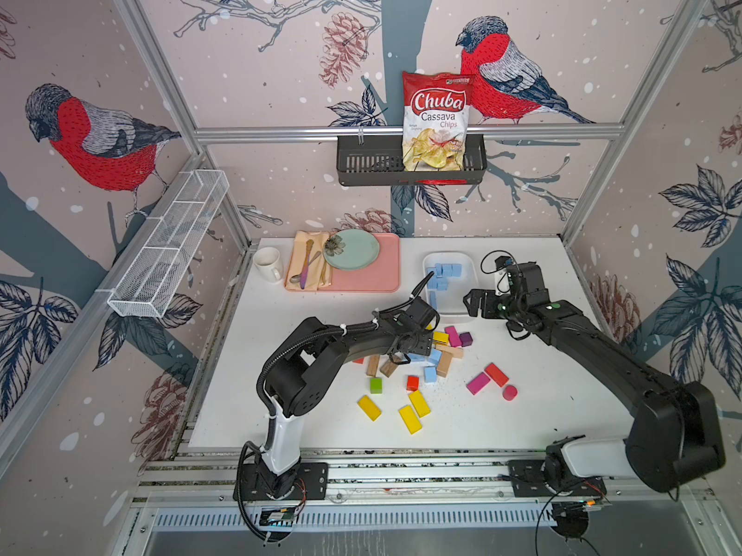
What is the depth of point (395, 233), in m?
1.239
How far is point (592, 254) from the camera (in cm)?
112.2
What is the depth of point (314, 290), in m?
1.071
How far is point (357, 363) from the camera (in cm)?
93.1
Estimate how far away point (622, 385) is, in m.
0.475
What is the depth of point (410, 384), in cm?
87.0
